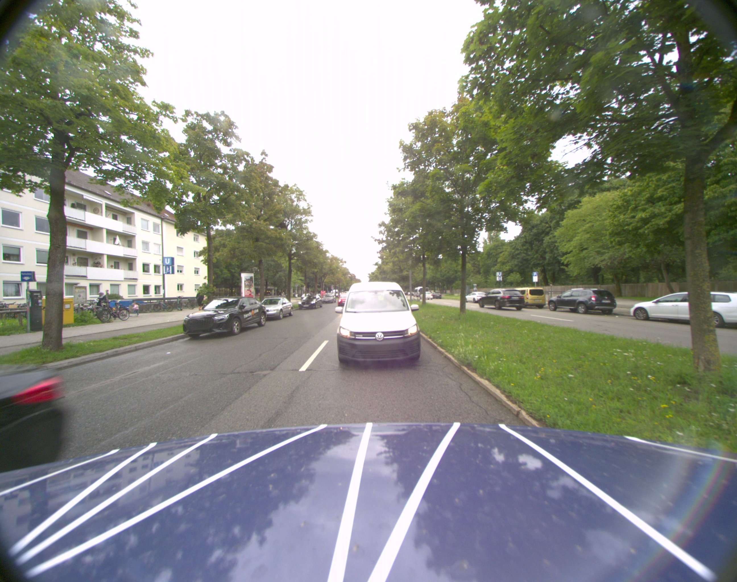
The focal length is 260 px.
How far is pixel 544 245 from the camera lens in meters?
53.5

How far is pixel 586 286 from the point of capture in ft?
133

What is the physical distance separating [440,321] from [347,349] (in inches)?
291

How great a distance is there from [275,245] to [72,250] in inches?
899

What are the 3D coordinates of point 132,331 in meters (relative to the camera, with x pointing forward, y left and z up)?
(11.80, 10.81, -1.70)

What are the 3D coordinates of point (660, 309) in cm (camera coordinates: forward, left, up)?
(1220, -1370, -74)

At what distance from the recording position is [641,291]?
32.6 metres

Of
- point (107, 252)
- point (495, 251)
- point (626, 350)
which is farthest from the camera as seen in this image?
point (495, 251)

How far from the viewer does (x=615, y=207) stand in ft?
62.1

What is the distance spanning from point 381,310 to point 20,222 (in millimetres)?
34229

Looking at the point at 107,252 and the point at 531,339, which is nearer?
the point at 531,339

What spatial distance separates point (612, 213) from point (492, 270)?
5920 cm

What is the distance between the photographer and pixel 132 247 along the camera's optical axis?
109 ft

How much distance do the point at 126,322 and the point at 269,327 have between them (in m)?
8.54

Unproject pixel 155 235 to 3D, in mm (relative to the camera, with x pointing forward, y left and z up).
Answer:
(36166, 29999, 8130)

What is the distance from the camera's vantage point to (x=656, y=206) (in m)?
16.3

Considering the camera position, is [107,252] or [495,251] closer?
[107,252]

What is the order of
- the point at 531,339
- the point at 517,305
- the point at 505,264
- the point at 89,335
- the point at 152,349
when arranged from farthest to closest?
1. the point at 505,264
2. the point at 517,305
3. the point at 89,335
4. the point at 152,349
5. the point at 531,339

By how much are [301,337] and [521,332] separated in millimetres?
7764

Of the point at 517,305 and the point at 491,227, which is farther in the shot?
the point at 517,305

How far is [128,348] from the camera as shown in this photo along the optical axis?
832 centimetres

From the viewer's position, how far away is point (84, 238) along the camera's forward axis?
29.0 meters

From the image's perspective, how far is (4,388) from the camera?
7.04 ft
